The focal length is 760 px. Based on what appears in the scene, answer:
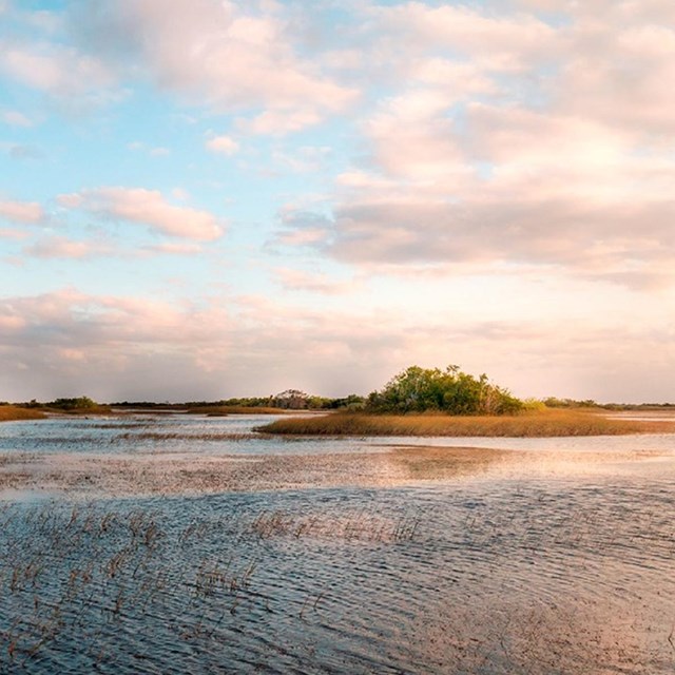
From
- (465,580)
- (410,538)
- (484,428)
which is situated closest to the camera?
(465,580)

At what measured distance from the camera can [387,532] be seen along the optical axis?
22797 millimetres

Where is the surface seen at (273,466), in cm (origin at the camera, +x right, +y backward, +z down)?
(-363, -4344, 735)

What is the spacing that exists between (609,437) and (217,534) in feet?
181

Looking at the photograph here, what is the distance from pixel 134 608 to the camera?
1484 cm

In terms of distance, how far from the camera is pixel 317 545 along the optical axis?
21.0 metres

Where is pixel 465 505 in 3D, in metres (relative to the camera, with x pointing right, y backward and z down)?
(4.66, -27.80, 6.12)

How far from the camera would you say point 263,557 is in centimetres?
1955

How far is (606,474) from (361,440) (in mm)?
31824

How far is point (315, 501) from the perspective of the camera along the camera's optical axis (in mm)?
29625

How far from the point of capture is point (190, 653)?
12414 mm

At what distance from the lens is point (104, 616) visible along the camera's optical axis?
1427 centimetres

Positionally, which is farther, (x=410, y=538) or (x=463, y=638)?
(x=410, y=538)

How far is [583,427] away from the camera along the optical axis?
74375 mm

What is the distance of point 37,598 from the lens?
15.3m

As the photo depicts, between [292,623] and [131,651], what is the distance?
292cm

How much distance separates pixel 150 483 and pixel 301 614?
877 inches

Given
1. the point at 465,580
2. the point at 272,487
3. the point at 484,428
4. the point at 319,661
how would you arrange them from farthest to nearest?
the point at 484,428, the point at 272,487, the point at 465,580, the point at 319,661

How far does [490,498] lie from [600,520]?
5.78m

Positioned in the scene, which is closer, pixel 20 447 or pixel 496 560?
pixel 496 560

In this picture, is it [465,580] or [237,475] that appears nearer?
[465,580]

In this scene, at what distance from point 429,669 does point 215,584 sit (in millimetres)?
6583

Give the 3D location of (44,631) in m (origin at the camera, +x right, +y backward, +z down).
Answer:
(-5.10, -13.32, 5.12)
